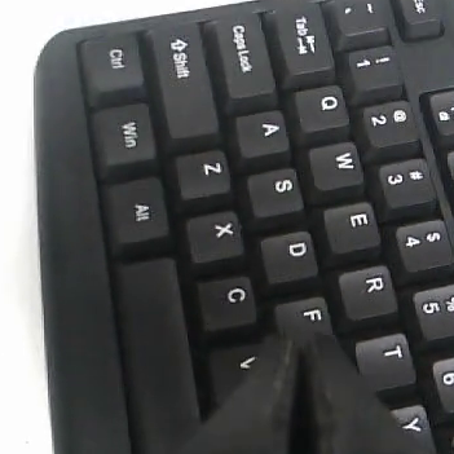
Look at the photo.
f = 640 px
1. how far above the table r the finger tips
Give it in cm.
about 6.9 centimeters
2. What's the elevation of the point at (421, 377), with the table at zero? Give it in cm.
about 2.0 centimeters
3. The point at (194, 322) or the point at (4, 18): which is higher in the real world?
the point at (194, 322)
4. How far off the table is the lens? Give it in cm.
about 19.3 centimeters
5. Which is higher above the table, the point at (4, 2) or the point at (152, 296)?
the point at (152, 296)
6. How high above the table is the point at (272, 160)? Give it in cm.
about 2.1 centimeters
